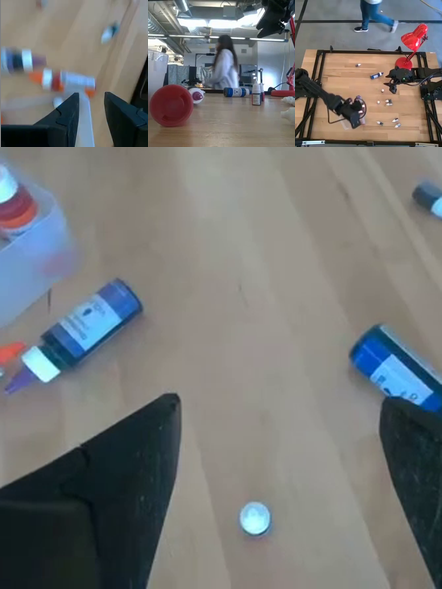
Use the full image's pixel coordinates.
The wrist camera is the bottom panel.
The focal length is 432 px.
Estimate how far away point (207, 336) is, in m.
0.350
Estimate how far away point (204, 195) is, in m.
0.424
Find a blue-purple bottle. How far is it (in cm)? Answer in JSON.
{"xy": [84, 324], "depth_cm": 32.6}
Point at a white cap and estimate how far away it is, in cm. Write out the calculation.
Pixel: (254, 518)
Edge pixels: (254, 502), (254, 535)
Size in pixels = 535 - 502 = 33 px
Real size ≈ 1.8 cm
Depth = focal length · real size / size in pixels = 432 · 1.8 / 33 = 23.6 cm
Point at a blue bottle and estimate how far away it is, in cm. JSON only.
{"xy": [409, 384], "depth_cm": 28.4}
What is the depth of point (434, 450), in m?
0.081
